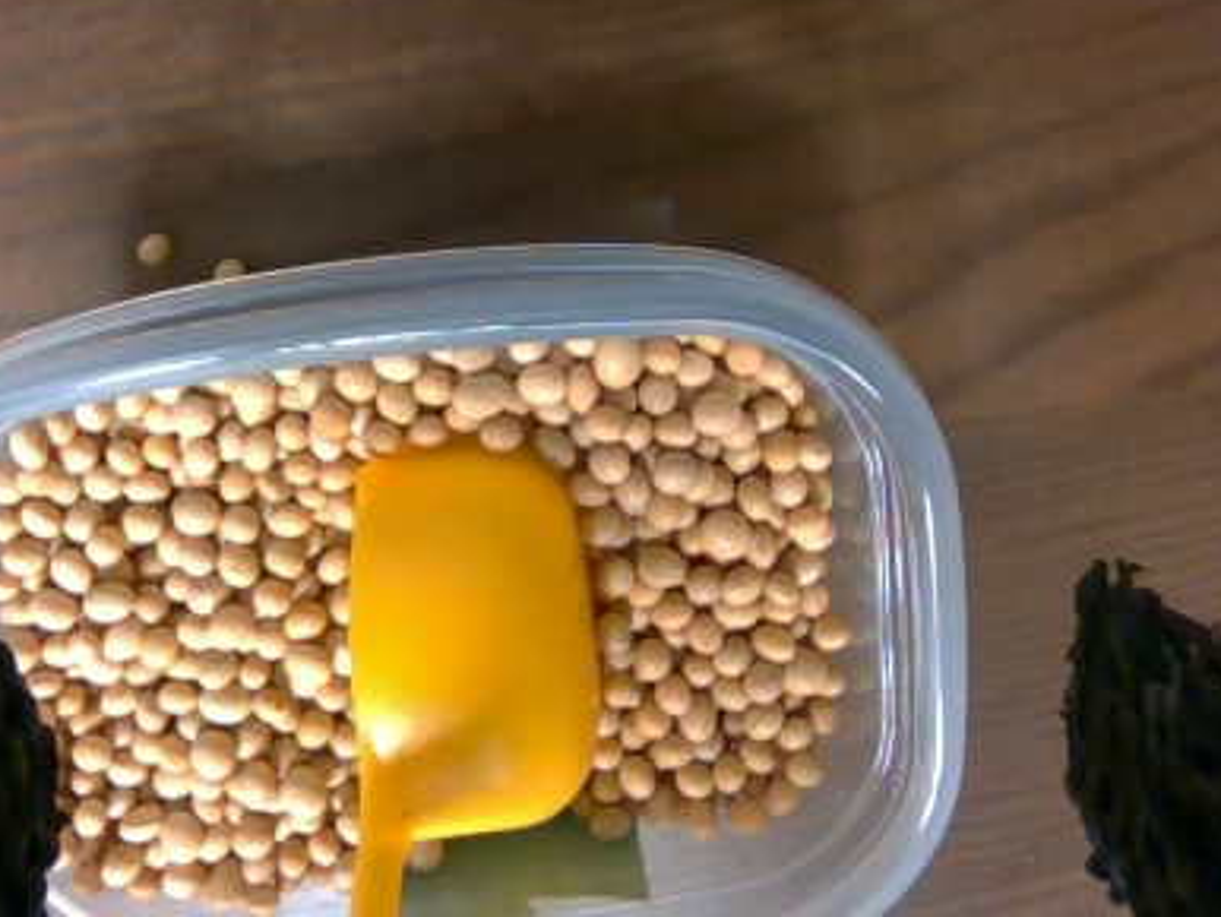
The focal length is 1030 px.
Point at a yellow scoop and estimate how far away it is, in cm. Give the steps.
Position in the image: (476, 659)
Opposite edges: (471, 447), (476, 832)
Size in the image = √((476 - 471)² + (832 - 447)²) = 385 px
Physical size ≈ 6.1 cm
Depth = focal length × physical size / size in the image = 1030 × 6.1 / 385 = 16.3 cm
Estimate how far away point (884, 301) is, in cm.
21.3
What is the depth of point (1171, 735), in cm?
7.7
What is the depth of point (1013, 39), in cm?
20.0
